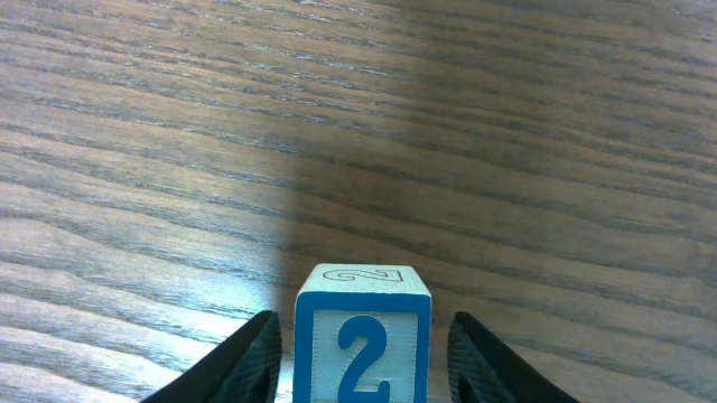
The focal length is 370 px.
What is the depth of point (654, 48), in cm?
10.7
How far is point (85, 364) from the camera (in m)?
0.110
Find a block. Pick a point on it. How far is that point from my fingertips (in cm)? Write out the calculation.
Where the fingertips would meet: at (357, 330), depth ≈ 9.5 cm
Block: at (362, 318), depth ≈ 7.7 cm
Forward = object depth − fingertip depth = 7.7 − 9.5 = -1.8 cm
Right of the fingertips ≈ 0.1 cm
Down from the fingertips ≈ -0.9 cm
Straight-line distance = √(forward² + right² + down²) = √((-1.8)² + 0.1² + (-0.9)²) = 2.0 cm
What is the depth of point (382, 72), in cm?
10.8
